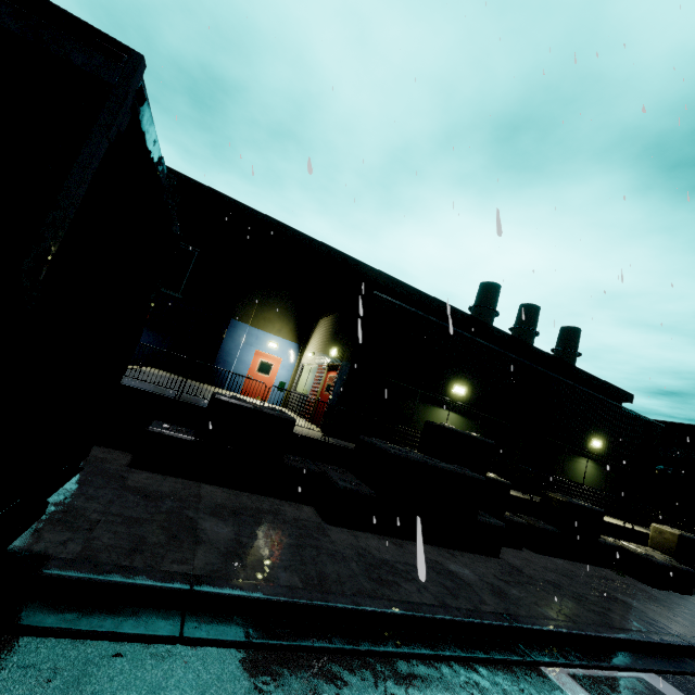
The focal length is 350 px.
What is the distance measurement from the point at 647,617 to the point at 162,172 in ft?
41.3

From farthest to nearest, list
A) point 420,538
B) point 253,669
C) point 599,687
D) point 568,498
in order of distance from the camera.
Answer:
point 568,498 → point 599,687 → point 253,669 → point 420,538

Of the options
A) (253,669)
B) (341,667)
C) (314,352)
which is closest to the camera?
(253,669)

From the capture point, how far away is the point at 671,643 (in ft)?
22.6

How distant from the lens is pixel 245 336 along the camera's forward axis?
18219mm

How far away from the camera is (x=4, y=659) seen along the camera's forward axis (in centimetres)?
275

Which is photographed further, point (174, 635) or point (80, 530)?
point (80, 530)

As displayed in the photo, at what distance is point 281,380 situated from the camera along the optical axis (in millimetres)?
18797

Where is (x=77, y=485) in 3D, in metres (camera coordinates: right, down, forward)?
(-4.23, 2.17, 5.45)

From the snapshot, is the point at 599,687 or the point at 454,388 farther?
the point at 454,388

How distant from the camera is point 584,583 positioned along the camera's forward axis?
9164 millimetres

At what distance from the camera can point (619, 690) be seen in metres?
5.16

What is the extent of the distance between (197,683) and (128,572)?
1.37 metres

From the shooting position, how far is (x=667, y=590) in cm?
1144

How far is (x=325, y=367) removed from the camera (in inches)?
577

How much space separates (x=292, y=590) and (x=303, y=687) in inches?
44.0

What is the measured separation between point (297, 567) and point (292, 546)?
656mm

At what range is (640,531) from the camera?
14.1 metres

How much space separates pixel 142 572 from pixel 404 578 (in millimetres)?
4123

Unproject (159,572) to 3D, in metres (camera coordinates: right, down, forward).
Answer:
(-2.14, 2.56, 3.95)

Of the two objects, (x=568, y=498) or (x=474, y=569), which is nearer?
(x=474, y=569)

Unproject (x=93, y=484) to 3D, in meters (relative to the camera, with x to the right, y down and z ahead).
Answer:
(-4.13, 2.24, 5.66)

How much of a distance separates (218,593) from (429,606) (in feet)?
10.3
